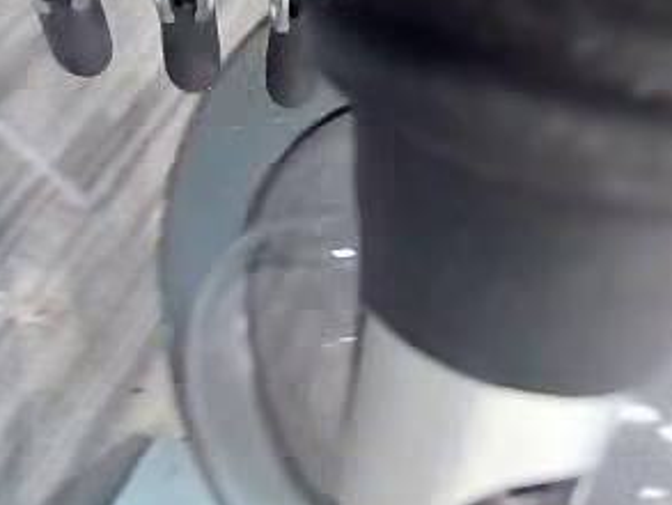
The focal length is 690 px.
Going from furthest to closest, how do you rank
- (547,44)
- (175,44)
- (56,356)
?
(56,356) > (175,44) > (547,44)

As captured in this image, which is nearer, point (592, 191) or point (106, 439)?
point (592, 191)

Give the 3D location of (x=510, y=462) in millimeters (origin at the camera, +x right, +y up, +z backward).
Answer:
(19, -23, -79)

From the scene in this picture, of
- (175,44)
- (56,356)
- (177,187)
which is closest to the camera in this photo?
(175,44)

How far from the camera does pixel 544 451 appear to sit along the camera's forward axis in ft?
0.257

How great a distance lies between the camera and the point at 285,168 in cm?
35.0

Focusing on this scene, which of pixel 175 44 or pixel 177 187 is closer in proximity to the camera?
pixel 175 44

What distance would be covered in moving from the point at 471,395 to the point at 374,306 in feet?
0.045

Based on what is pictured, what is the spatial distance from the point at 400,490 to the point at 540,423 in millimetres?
21

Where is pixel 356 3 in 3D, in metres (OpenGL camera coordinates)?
(0.002, 0.023, -0.063)

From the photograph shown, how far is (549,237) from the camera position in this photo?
6.3 centimetres

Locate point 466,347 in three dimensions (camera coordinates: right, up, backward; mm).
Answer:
(13, -9, -72)

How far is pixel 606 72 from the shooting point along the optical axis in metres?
0.054

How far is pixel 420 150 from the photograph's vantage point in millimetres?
63

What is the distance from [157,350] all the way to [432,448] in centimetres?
72.7

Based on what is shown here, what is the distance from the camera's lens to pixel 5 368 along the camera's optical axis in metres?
0.635

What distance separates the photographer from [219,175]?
36.9 centimetres

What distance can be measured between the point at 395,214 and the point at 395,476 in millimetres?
35

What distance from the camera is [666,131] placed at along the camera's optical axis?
5.6 cm

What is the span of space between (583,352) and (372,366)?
0.024 metres

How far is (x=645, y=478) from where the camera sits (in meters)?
0.283

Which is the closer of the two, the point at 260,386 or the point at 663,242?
the point at 663,242
